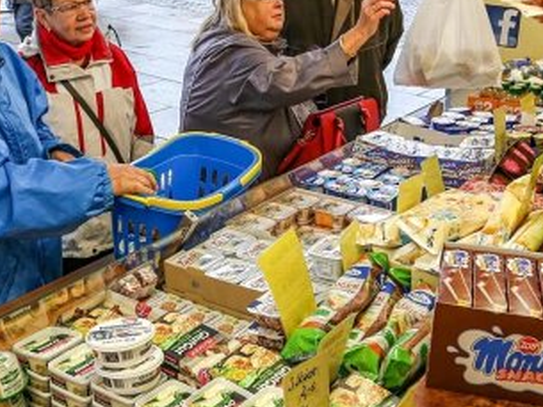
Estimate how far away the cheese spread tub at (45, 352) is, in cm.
175.4
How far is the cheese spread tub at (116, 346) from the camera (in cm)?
167.4
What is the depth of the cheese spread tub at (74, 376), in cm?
167.4
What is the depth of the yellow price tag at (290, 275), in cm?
170.7
